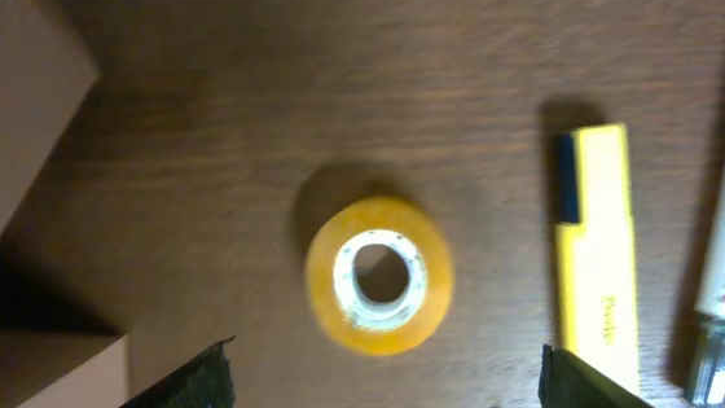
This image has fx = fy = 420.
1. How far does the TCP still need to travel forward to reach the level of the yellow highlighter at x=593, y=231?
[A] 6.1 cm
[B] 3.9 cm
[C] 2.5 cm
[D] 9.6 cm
A
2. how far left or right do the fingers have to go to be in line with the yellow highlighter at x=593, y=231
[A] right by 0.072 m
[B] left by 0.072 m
A
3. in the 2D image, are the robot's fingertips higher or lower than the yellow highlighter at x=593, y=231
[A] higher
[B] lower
B
